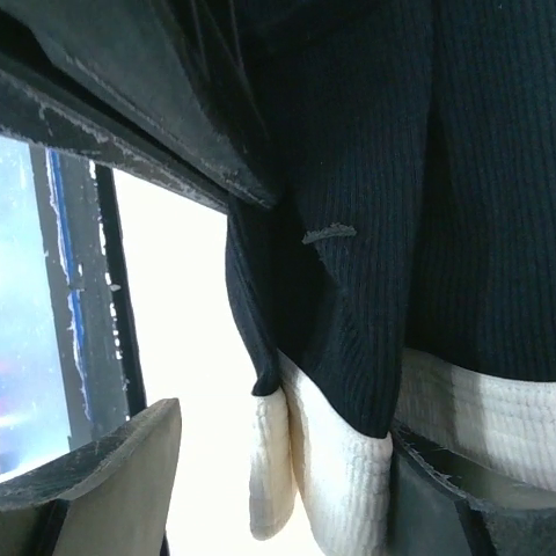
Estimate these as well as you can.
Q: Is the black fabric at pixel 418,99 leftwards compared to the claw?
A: no
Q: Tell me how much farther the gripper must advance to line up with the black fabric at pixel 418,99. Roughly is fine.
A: Roughly 2 centimetres ahead of the tips.
